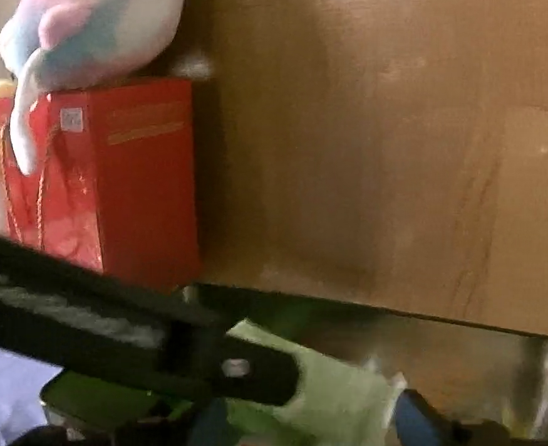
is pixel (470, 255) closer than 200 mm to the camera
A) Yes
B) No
B
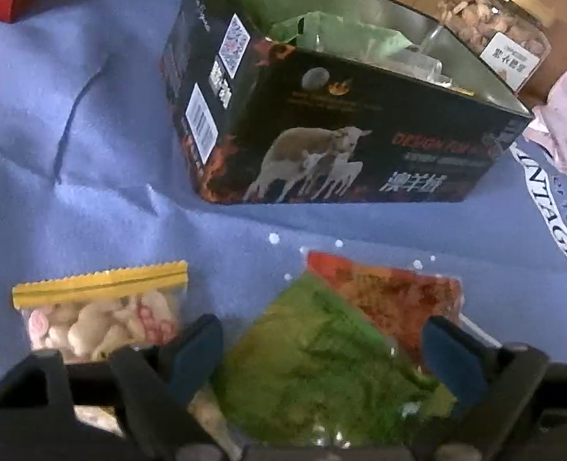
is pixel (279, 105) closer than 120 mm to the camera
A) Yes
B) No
B
